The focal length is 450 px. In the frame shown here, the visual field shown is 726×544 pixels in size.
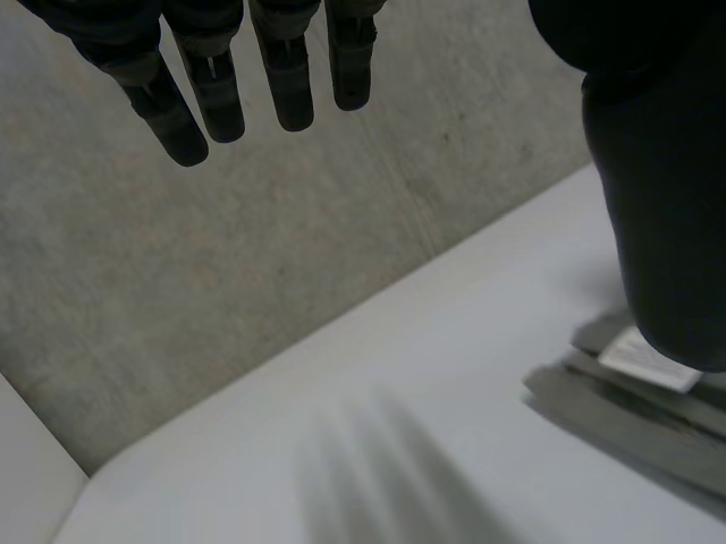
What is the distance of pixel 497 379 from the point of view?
0.346 metres

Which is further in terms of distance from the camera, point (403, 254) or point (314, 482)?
point (403, 254)

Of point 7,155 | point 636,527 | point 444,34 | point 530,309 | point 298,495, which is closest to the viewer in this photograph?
point 636,527

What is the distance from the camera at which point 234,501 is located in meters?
0.366

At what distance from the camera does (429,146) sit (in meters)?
0.652

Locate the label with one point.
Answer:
(647, 355)

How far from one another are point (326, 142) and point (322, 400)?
13.80 inches

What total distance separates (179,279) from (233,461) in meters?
0.266

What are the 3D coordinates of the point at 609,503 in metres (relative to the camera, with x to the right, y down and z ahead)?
(0.119, 0.110, 0.213)

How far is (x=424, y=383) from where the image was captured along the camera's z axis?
39.0 centimetres

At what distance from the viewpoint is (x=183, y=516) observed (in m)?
0.382

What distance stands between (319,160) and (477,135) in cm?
24.4

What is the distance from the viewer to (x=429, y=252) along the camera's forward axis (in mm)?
673

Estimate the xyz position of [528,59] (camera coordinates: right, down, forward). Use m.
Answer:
(0.251, -0.331, 0.676)

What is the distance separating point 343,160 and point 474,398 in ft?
1.307

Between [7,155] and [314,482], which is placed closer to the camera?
[314,482]

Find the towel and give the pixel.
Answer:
(635, 414)

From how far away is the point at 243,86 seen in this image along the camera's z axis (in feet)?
1.888

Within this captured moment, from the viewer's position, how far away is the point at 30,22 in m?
0.508
